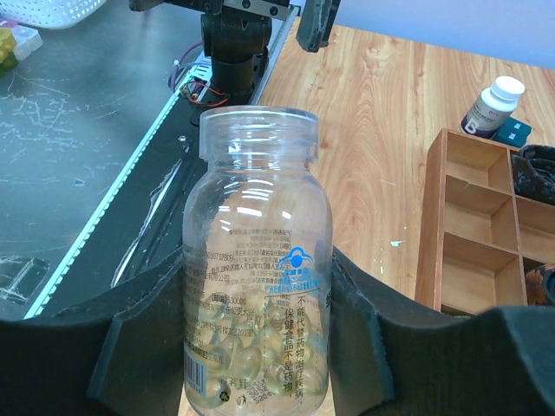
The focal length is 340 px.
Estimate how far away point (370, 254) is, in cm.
39.4
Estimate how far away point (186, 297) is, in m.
0.103
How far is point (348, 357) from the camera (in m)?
0.091
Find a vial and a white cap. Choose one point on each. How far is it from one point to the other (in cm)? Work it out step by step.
Vial: at (496, 103), depth ≈ 46.7 cm
White cap: at (509, 88), depth ≈ 45.5 cm
Difference in the image plane ≈ 1.9 cm
Depth difference = 46.7 - 45.5 = 1.2 cm
Straight-line distance = √(difference in the image plane² + depth difference²) = √(1.9² + 1.2²) = 2.2 cm
